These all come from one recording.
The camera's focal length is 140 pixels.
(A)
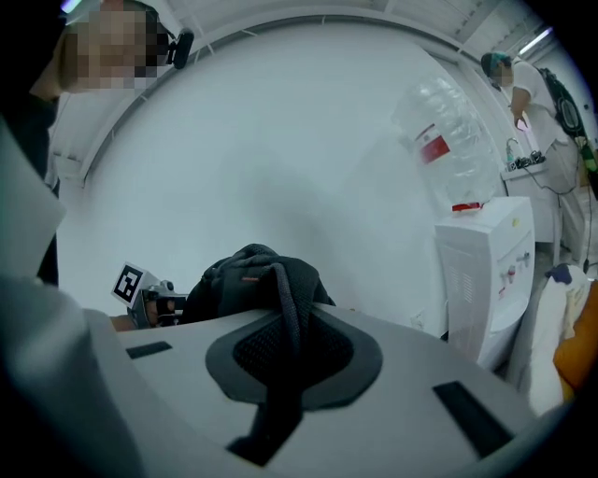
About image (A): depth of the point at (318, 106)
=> approx. 53.0 centimeters
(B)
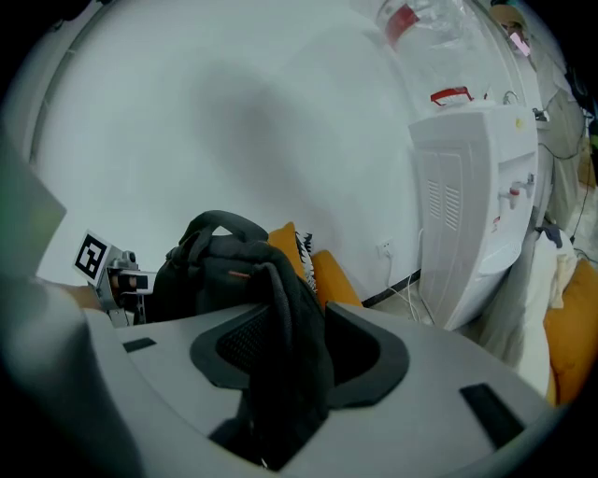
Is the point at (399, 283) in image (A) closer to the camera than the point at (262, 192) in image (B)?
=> nope
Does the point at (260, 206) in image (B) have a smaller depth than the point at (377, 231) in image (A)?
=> yep
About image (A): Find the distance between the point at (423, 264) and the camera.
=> approx. 52.8 centimeters
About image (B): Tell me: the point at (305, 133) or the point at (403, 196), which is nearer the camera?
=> the point at (305, 133)
